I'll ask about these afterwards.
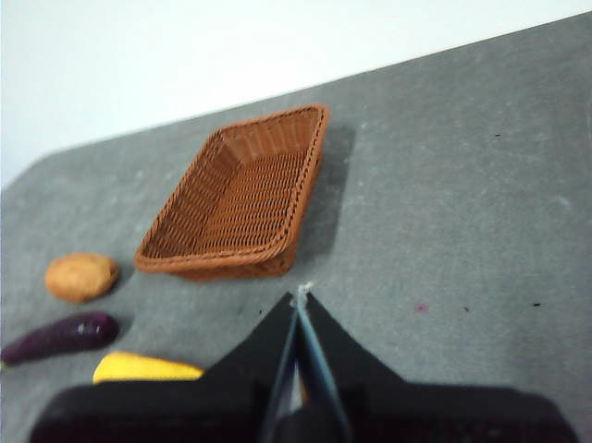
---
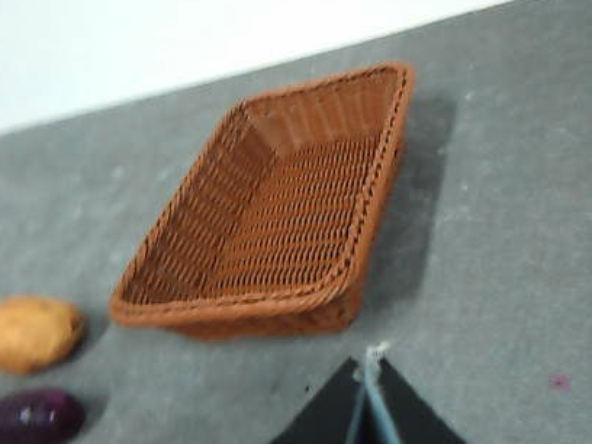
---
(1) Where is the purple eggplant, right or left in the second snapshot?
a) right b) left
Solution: b
